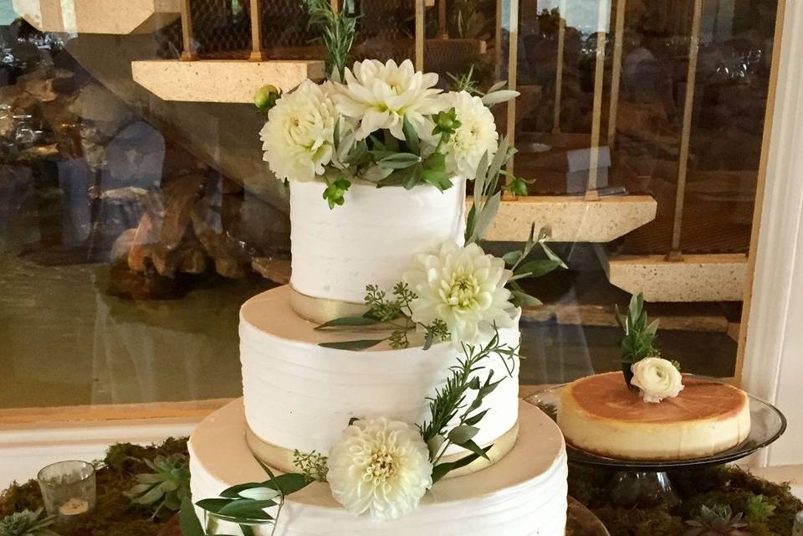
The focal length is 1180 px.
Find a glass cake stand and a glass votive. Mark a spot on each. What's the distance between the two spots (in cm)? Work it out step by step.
Glass cake stand: pixel (654, 472), depth ≈ 137.3 cm
Glass votive: pixel (68, 488), depth ≈ 134.2 cm
Difference in the image plane ≈ 67.4 cm
Depth difference = 137.3 - 134.2 = 3.1 cm
Distance = √(difference in the image plane² + depth difference²) = √(67.4² + 3.1²) = 67.5 cm
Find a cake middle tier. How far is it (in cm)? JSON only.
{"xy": [350, 384], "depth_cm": 102.0}
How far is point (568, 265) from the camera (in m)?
1.60
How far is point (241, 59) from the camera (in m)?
1.53
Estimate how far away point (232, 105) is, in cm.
153.4
